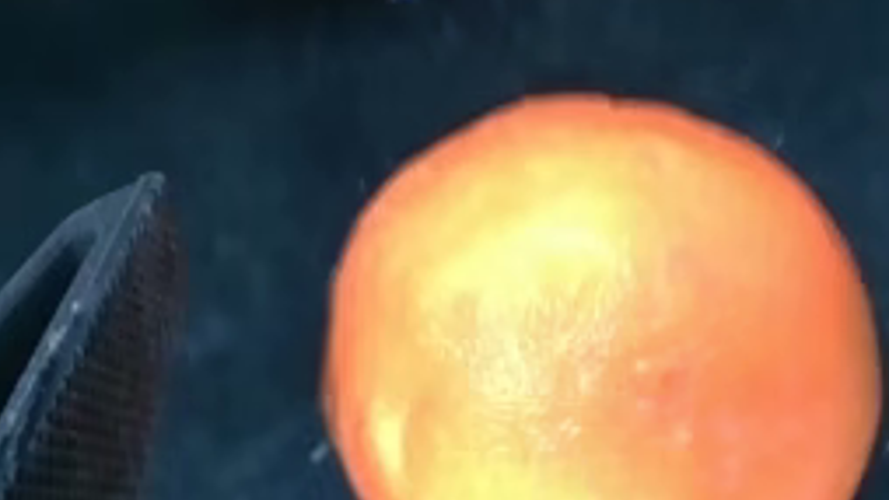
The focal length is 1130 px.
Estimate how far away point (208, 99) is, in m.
0.184
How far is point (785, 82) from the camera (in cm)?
19.0
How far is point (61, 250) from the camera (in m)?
0.106
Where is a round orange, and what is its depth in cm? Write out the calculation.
Position in the image: (607, 365)
Endpoints: (357, 495), (845, 251)
Apparent span = √((845 - 357)² + (495 - 251)²) = 546 px
Physical span ≈ 6.3 cm
Depth = focal length · physical span / apparent span = 1130 · 6.3 / 546 = 13.0 cm
